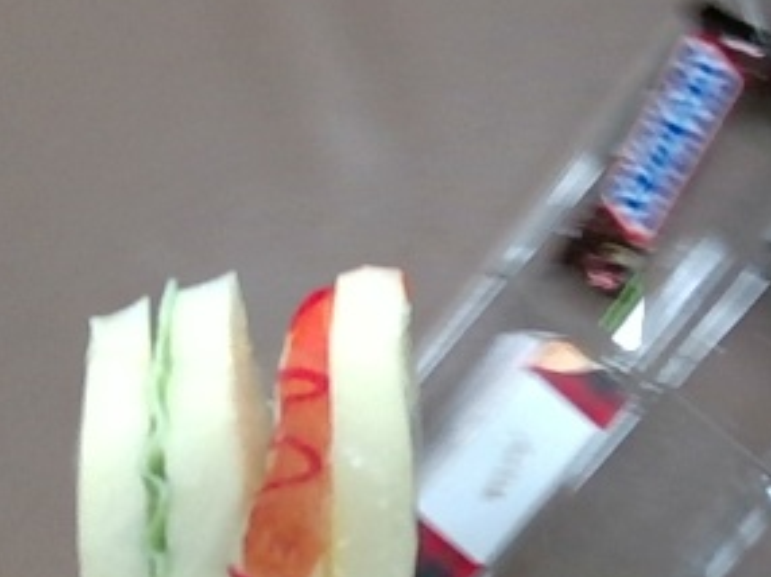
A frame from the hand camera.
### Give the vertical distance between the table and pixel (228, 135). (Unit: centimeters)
0.0 centimeters

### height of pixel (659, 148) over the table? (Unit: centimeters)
5.1 centimeters

